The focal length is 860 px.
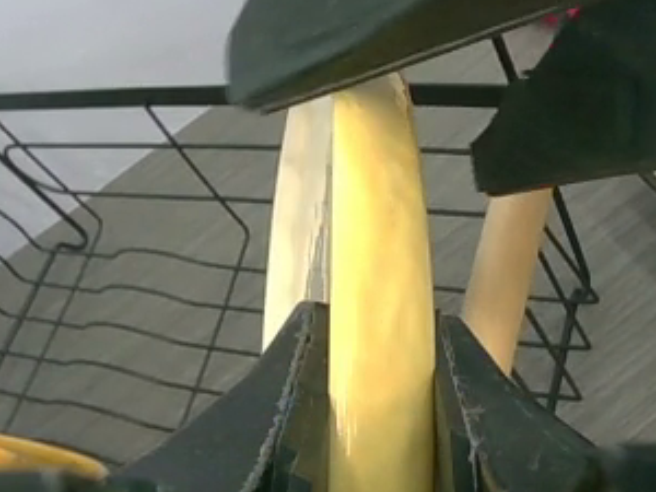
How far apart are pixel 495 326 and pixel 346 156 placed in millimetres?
137

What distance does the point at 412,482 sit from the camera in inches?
4.03

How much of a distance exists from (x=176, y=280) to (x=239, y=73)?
0.475 metres

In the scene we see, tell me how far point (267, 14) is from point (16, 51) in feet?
1.667

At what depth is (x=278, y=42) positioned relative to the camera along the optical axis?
12.5cm

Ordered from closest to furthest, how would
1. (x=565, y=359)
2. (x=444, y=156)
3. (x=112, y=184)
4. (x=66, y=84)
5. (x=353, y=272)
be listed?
(x=353, y=272) < (x=565, y=359) < (x=444, y=156) < (x=66, y=84) < (x=112, y=184)

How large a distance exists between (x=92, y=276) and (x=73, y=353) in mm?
59

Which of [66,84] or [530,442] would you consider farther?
[66,84]

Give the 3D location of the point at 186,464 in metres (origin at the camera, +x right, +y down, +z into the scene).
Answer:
(-0.013, 0.020, 0.082)

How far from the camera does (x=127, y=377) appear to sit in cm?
56.7

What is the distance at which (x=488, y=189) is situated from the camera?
0.660 feet

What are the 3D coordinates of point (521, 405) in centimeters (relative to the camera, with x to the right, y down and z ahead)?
(2.2, 1.8, 9.7)

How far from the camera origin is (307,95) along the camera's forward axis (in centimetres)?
12.8

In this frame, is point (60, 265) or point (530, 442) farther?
point (60, 265)

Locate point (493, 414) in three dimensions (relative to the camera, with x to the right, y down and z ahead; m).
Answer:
(0.018, 0.019, 0.094)

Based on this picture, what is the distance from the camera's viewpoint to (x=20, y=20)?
1.881 feet

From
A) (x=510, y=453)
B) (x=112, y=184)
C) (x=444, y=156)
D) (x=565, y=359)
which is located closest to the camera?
(x=510, y=453)

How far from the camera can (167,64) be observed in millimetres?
639

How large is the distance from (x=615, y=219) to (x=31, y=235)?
443 millimetres

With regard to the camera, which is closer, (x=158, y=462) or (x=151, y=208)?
(x=158, y=462)

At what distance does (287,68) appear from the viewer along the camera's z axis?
0.123 meters

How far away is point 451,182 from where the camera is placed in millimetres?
533

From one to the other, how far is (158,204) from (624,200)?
1.107ft
